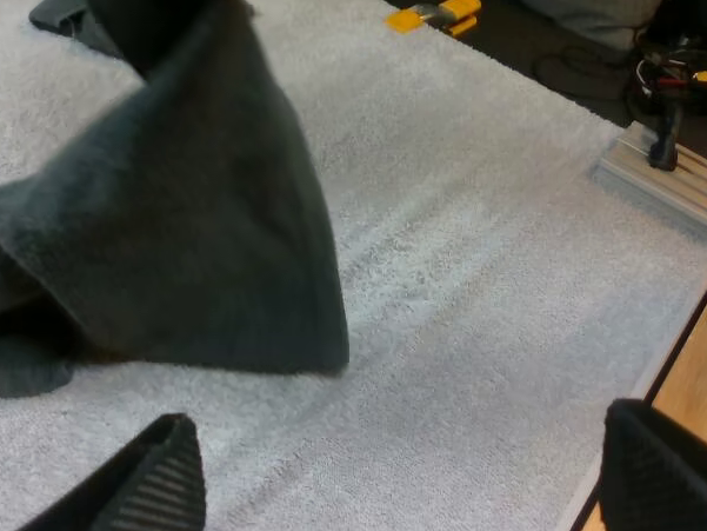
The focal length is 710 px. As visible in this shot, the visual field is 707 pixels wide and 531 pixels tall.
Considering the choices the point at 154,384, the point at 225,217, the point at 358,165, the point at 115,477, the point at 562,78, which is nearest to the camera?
the point at 115,477

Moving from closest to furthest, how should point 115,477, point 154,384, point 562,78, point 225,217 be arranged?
1. point 115,477
2. point 225,217
3. point 154,384
4. point 562,78

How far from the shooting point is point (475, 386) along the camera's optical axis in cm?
44.5

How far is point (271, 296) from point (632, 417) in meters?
0.303

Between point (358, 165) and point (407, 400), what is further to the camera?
point (358, 165)

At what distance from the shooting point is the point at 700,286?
53.6 centimetres

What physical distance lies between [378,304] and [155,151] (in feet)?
0.689

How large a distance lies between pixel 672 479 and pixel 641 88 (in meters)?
1.163

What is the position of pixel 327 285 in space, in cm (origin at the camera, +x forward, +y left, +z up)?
(39.2, 1.4, -1.1)

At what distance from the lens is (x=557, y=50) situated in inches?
47.43

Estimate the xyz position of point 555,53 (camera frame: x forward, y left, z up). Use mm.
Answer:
(1198, -337, 353)

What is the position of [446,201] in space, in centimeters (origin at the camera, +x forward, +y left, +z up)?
(56.1, -7.3, 5.0)

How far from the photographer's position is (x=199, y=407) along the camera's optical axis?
0.407 metres

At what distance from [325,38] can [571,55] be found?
650mm

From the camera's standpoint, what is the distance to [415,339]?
463 mm

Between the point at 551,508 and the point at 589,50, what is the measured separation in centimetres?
100.3

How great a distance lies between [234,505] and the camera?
371 mm

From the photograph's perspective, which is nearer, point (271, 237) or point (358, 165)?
point (271, 237)

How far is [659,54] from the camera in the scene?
1172 mm

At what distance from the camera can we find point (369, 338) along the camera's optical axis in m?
0.458

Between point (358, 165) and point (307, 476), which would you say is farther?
point (358, 165)

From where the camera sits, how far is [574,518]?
39.4 centimetres

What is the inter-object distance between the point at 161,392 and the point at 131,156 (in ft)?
0.505
